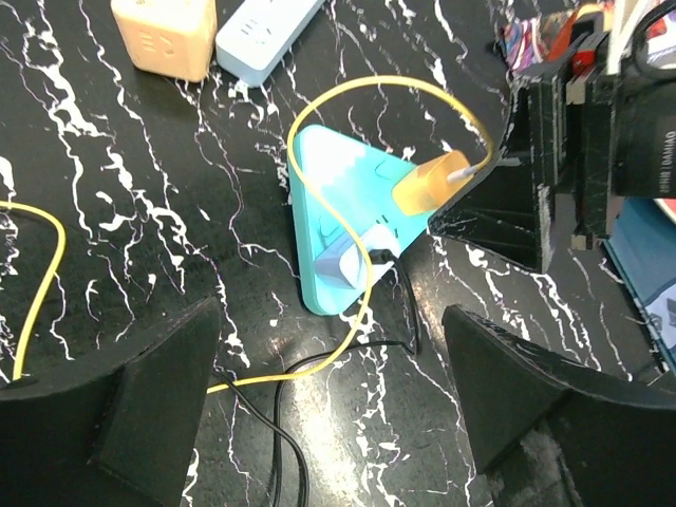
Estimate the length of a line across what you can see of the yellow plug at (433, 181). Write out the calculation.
Actual size ≈ 5.8 cm
Endpoints: (401, 209), (464, 156)
Size in the image = √((464 − 401)² + (209 − 156)²) = 82 px
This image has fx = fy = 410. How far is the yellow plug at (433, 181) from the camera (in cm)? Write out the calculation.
Depth = focal length × actual size ÷ size in the image = 410 × 5.8 ÷ 82 = 29.0 cm
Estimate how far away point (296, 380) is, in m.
0.299
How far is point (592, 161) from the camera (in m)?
0.180
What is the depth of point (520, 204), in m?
0.213
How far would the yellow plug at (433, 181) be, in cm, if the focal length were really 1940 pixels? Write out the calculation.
Depth = focal length × actual size ÷ size in the image = 1940 × 5.8 ÷ 82 = 137.2 cm
